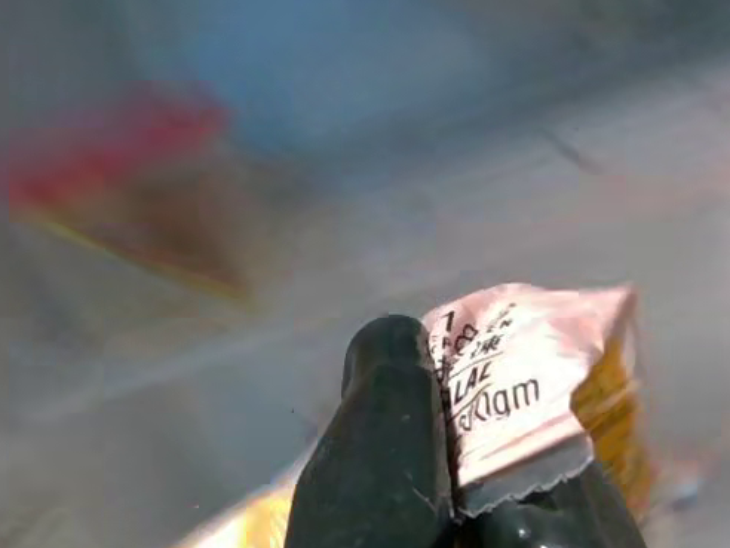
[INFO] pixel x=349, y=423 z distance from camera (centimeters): 7
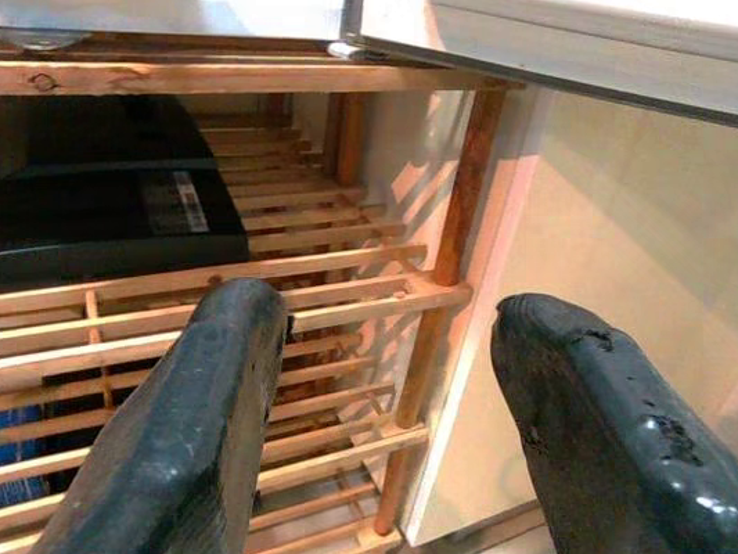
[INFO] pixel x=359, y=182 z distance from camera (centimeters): 69
